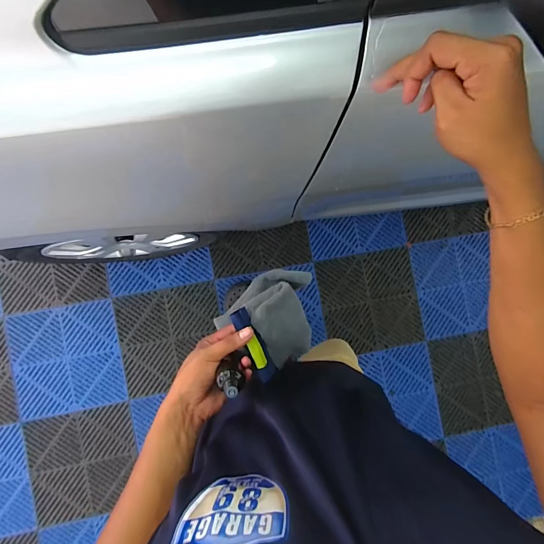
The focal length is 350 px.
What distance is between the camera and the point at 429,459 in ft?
0.961

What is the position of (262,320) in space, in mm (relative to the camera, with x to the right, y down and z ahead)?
(-13, 66, 482)

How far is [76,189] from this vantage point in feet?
6.372

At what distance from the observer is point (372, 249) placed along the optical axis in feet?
4.820

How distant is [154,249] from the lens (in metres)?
1.227

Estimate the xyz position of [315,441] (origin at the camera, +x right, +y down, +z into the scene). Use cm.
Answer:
(4.1, 15.9, 33.4)

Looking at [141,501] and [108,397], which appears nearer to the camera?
[141,501]

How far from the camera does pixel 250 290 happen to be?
50.7 centimetres

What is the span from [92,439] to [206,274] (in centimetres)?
77.4

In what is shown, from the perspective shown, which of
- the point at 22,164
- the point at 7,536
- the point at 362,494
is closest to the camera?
the point at 362,494

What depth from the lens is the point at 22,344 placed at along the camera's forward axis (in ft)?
4.499

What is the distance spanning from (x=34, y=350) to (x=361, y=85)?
1526 mm

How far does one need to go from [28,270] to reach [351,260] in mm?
1274

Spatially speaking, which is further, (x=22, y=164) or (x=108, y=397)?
(x=22, y=164)

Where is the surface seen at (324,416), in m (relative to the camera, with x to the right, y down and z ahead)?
(0.055, 0.151, 0.371)

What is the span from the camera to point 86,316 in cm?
139.5

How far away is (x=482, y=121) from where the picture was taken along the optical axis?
0.876 ft

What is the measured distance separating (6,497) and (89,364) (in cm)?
58.1

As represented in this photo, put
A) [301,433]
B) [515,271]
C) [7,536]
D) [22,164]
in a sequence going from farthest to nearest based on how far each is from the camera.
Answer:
[22,164]
[7,536]
[301,433]
[515,271]

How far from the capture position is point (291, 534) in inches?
9.22

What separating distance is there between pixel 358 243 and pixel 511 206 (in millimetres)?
1179

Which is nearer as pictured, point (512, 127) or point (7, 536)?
point (512, 127)

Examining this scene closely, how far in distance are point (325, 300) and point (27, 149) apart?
1.557m
